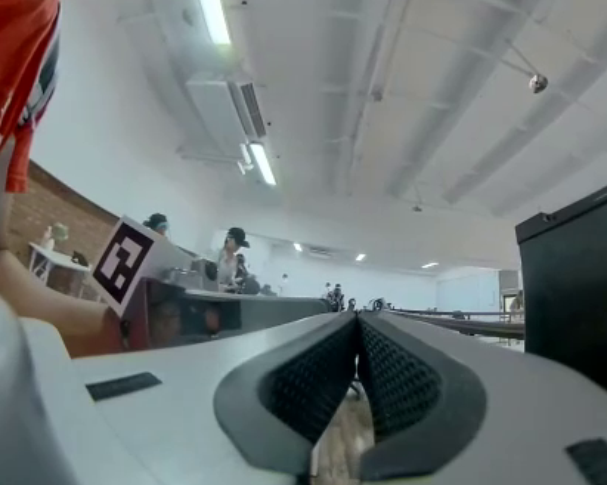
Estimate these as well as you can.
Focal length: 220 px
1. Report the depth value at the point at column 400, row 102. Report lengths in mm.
2456 mm
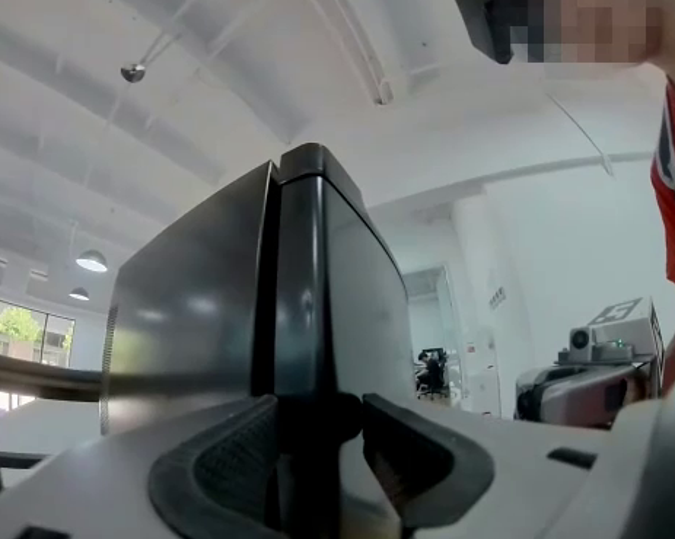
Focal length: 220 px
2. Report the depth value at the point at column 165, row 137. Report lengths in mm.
2384 mm
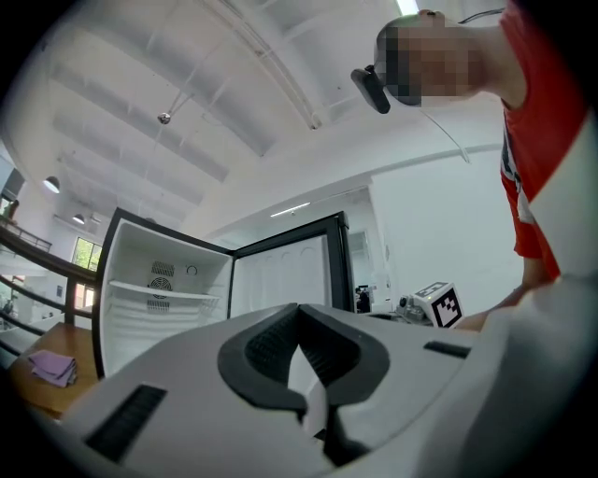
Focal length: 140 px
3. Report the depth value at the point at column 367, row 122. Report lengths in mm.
1531 mm
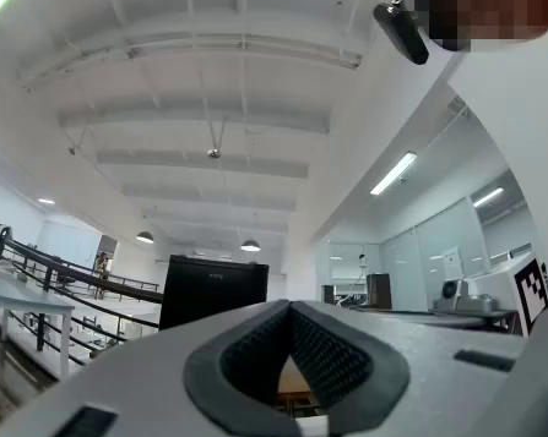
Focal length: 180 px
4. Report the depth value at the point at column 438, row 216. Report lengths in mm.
2651 mm
